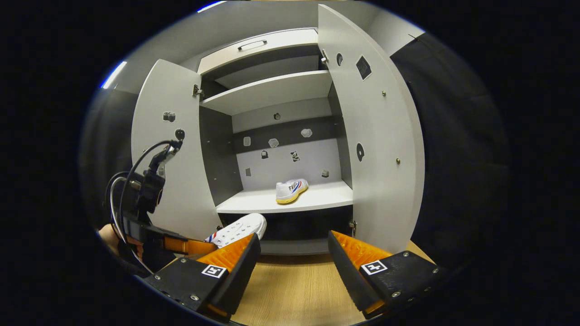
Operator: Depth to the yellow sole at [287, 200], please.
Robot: The yellow sole at [287, 200] sits about 46.0 cm away.
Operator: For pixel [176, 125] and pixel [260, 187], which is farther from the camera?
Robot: That would be pixel [260, 187].
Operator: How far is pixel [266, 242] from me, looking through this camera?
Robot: Looks like 61.0 cm.
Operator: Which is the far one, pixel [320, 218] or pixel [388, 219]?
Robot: Pixel [320, 218] is the farther one.
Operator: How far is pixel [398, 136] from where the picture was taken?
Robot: Its depth is about 13.8 cm.
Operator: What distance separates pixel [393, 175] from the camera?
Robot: 16.5 cm from the camera.
